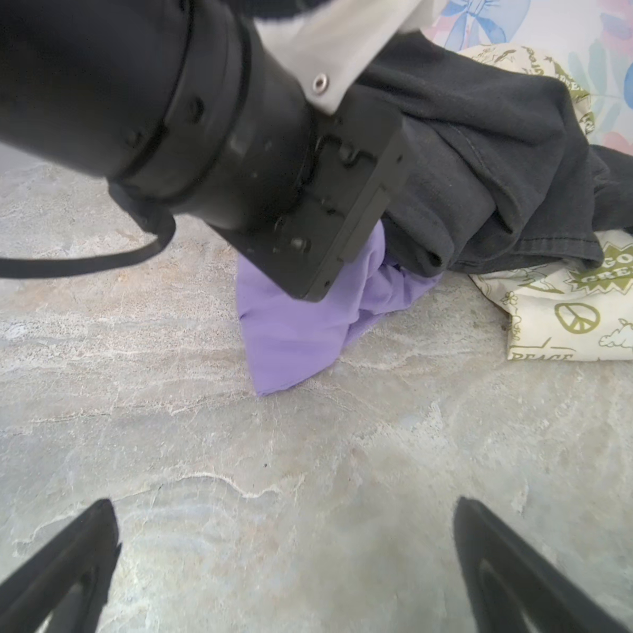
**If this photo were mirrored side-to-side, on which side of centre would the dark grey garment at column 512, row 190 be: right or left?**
left

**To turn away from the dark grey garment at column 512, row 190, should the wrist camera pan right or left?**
left

